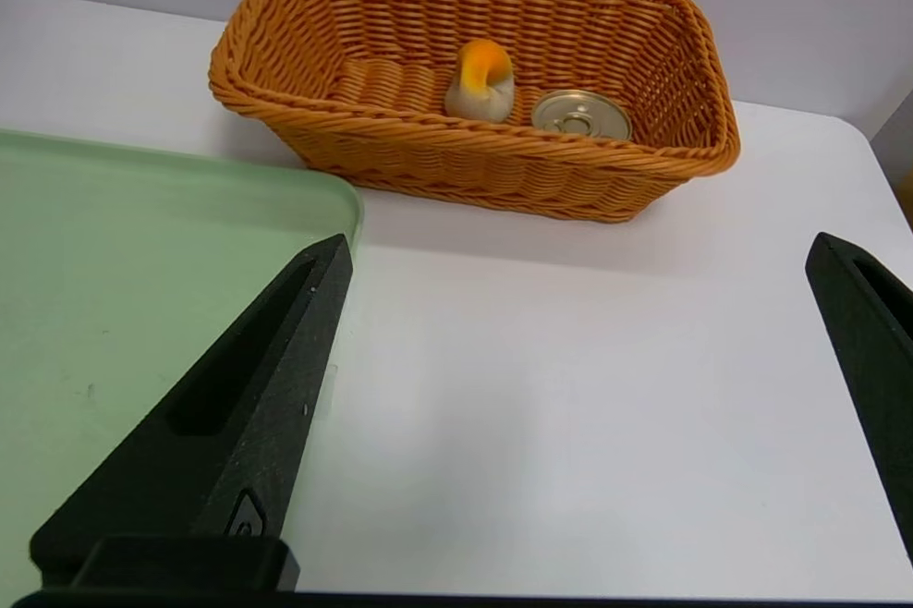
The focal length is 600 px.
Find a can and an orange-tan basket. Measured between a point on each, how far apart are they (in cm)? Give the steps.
Can: at (576, 112), depth: about 40.1 cm
Orange-tan basket: at (354, 22), depth: about 44.3 cm
Gap across the image: about 17.8 cm
Depth gap = 44.3 - 40.1 = 4.2 cm
Straight-line distance = sqrt(gap across the image^2 + depth gap^2) = sqrt(17.8^2 + 4.2^2) = 18.3 cm
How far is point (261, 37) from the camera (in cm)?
35.0
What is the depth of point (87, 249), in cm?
33.3
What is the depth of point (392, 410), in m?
0.30
